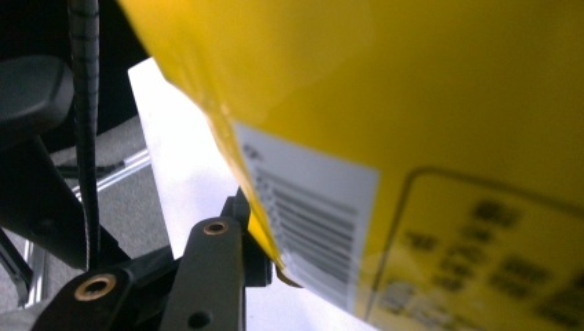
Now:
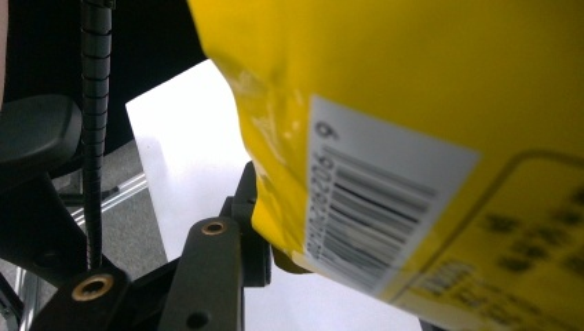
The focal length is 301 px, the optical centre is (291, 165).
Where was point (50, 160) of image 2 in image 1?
[39, 123]
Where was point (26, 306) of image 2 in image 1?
[35, 273]
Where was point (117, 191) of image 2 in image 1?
[123, 165]
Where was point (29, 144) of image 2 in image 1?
[17, 105]
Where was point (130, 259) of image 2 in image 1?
[135, 233]
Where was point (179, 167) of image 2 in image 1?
[180, 138]
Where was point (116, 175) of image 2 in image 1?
[122, 150]
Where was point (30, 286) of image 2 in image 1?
[39, 255]
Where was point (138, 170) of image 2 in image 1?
[143, 145]
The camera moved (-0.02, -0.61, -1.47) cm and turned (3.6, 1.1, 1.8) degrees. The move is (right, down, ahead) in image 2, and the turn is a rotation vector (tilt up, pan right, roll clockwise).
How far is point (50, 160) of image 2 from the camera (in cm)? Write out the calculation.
Match in image 1: (39, 123)
Lens distortion: small
Without the rotation = (39, 123) rotated by (-3.6, -1.1, -1.8) degrees = (30, 150)
Shift in x = 30 − 50 = -20 px
Pixels from centre = 30 − 291 = -261 px
Depth = (focal length × move right − pixels from centre × move ahead) / shift = (301 × (-0.02) − (-261) × (-1.47)) / (-20) = (-6.02 − 383.67) / (-20) = -389.69 / (-20) = 19.5 cm
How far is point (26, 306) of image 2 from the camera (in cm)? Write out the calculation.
Match in image 1: (35, 273)
Lens distortion: small
Without the rotation = (35, 273) rotated by (-3.6, -1.1, -1.8) degrees = (22, 305)
Shift in x = 22 − 26 = -4 px, too small to triangulate
Depth ≈ 96.5 cm
